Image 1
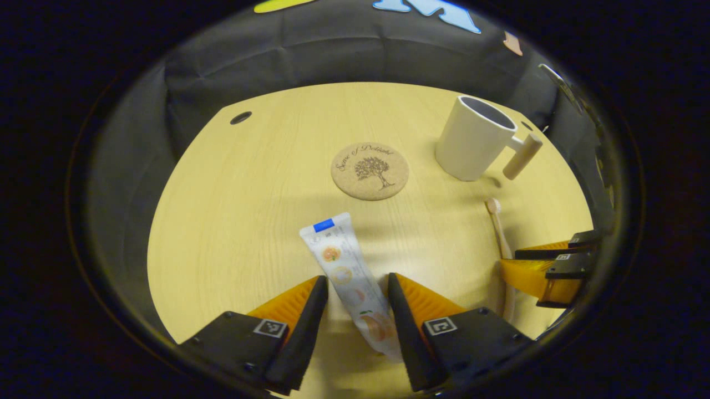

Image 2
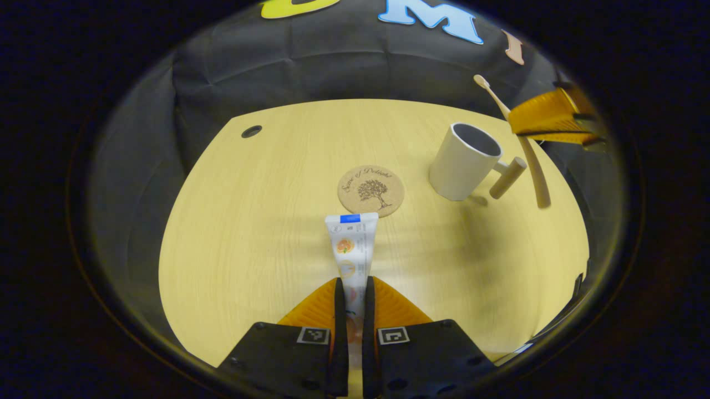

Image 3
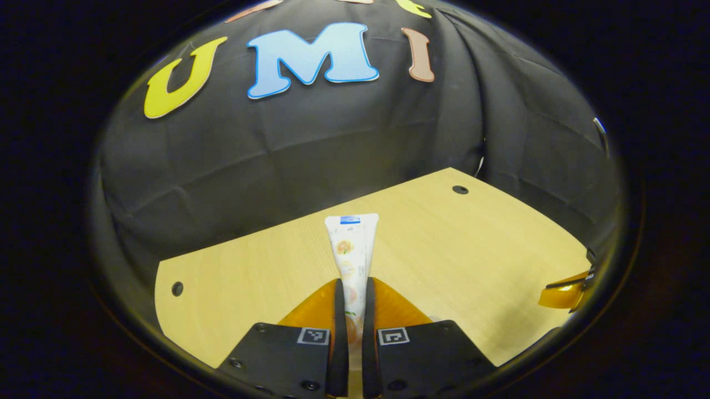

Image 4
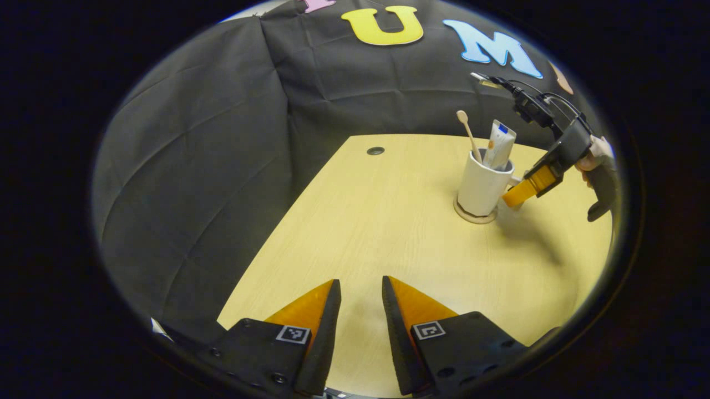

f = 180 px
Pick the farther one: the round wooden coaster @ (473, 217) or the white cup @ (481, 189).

The round wooden coaster.

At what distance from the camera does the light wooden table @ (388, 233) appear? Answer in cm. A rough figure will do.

30cm.

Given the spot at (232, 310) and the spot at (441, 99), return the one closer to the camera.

The spot at (232, 310).

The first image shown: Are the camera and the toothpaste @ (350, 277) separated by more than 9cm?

Yes.

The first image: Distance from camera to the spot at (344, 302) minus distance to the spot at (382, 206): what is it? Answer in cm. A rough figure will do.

-6cm.

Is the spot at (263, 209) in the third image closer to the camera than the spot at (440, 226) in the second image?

No.

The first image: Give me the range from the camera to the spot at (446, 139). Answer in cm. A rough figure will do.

19cm.

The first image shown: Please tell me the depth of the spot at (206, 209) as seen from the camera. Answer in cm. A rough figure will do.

19cm.

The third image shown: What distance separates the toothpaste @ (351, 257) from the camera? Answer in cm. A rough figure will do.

13cm.

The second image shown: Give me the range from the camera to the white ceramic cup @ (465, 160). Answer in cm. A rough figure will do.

18cm.

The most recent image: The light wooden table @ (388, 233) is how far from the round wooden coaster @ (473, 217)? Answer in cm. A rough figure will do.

17cm.

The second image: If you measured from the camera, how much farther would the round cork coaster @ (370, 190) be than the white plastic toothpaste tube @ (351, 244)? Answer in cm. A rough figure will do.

12cm.

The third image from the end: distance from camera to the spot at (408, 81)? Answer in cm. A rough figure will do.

48cm.

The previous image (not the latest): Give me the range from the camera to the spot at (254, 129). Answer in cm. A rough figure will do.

37cm.

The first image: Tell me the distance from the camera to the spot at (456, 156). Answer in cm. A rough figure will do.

18cm.

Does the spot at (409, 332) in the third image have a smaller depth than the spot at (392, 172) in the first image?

Yes.

